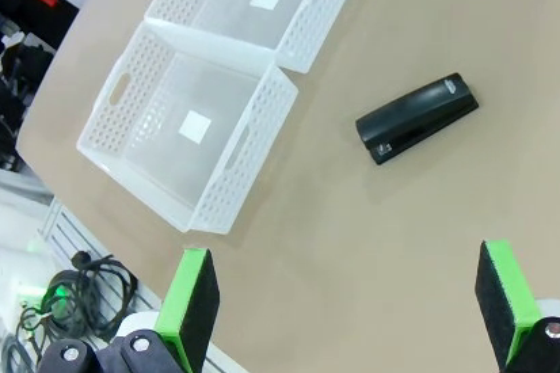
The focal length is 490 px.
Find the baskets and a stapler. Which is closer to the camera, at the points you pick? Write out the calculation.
Baskets: pixel (246, 149), depth: about 53.1 cm
Stapler: pixel (416, 120), depth: about 45.8 cm
Depths: 45.8 < 53.1
Answer: stapler
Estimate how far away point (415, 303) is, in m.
0.428
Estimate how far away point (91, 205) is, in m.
0.702
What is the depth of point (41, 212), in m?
2.003
